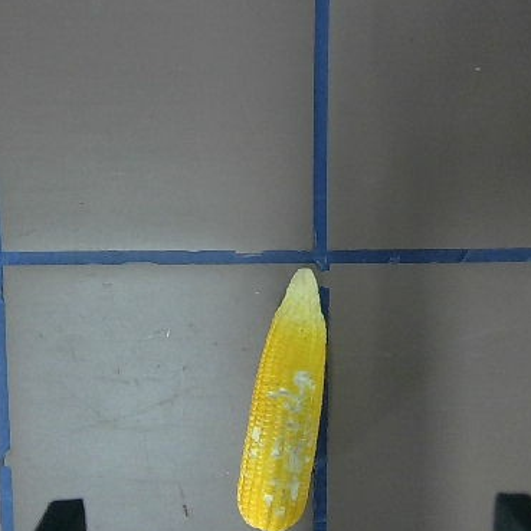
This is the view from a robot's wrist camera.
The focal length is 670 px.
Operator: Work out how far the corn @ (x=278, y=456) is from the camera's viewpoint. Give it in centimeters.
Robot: approximately 46 cm
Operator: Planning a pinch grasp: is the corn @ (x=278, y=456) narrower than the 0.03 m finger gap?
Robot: no
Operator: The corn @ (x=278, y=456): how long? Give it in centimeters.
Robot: approximately 18 cm
